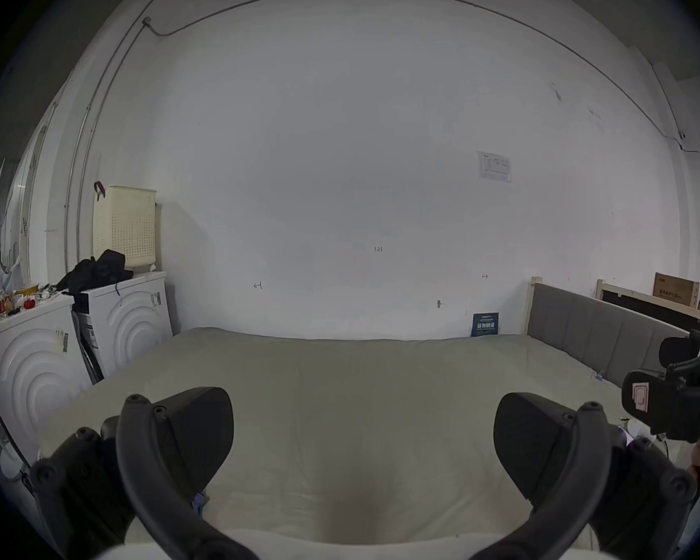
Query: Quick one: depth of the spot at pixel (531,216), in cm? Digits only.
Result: 110.0
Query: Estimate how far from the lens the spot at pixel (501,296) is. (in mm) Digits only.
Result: 1179
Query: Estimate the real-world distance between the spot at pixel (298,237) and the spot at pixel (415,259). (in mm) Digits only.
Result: 606
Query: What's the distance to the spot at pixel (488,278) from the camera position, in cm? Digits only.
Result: 116.8
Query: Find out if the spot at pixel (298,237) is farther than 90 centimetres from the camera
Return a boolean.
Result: True
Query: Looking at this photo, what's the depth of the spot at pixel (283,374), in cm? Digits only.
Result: 81.7
